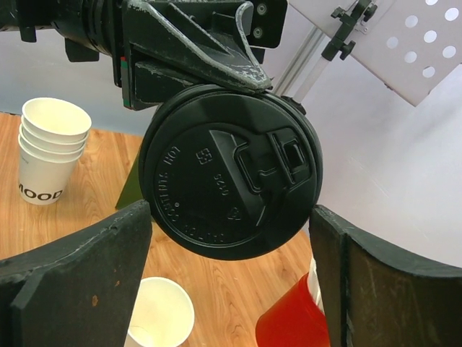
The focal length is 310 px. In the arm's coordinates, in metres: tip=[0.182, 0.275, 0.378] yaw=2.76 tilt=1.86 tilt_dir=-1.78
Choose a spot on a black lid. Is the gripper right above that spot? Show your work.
Black lid: at (231, 157)
Going straight down, the gripper lands at: (229, 209)
Error right in the image ≈ -0.012 m
Error up in the image ≈ 0.001 m
Image right, in the arm's axes = (cos(yaw), sin(yaw)) = (cos(2.76), sin(2.76)) = (-0.928, 0.372)
Image up, in the arm's axes = (-sin(yaw), cos(yaw)) = (-0.372, -0.928)
Move = error right × image right + error up × image up = -0.012 × (-0.928, 0.372) + 0.001 × (-0.372, -0.928) = (0.011, -0.005) m
New position = tip + move = (0.182, 0.275) + (0.011, -0.005) = (0.193, 0.270) m
Length of the move = √(0.011² + (-0.005)²) = 0.012 m
Lined up (within 0.02 m)? 0.012 < 0.02, so yes
